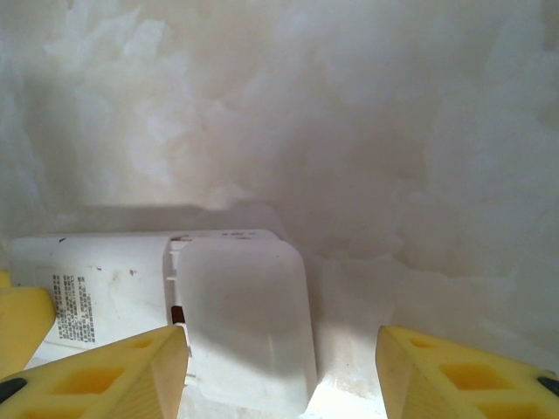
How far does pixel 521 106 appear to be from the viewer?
3.36 inches

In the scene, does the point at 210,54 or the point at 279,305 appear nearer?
the point at 279,305

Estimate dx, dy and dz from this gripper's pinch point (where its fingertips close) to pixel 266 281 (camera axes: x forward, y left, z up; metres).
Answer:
(0.002, 0.004, 0.016)

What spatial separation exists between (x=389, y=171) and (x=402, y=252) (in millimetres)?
24

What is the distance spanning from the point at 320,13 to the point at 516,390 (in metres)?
0.107

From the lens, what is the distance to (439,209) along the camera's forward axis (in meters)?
0.094

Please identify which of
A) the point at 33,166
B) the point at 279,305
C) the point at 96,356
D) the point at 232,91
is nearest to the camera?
the point at 96,356

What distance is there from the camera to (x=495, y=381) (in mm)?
66

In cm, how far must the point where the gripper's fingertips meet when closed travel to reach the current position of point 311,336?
1.6

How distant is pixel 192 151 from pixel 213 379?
0.255ft

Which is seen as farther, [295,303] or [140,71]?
[140,71]

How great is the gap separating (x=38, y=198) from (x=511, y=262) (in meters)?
0.192

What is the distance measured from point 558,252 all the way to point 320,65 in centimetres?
8.1

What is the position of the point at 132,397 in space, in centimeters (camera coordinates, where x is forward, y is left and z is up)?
(6.2, 2.7, -3.4)

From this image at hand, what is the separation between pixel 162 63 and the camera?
0.130 meters

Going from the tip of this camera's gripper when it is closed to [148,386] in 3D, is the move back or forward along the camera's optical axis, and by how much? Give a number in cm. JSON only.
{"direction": "back", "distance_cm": 2.4}

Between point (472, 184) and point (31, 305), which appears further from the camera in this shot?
point (31, 305)

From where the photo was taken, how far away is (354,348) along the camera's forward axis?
4.15 inches

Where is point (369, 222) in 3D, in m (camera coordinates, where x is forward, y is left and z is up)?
(0.102, -0.026, -0.003)

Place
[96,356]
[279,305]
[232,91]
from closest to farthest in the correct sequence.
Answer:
[96,356] → [279,305] → [232,91]

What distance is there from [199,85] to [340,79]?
5.2cm

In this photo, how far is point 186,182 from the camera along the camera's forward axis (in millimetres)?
128

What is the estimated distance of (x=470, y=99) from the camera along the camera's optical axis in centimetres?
9.0

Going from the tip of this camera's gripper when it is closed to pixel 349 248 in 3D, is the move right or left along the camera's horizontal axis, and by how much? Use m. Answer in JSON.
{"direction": "right", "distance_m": 0.021}

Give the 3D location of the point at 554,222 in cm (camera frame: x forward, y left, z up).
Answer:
(8.4, -6.8, -0.2)

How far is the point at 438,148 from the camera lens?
0.093m

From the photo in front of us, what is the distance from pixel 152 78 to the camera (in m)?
0.132
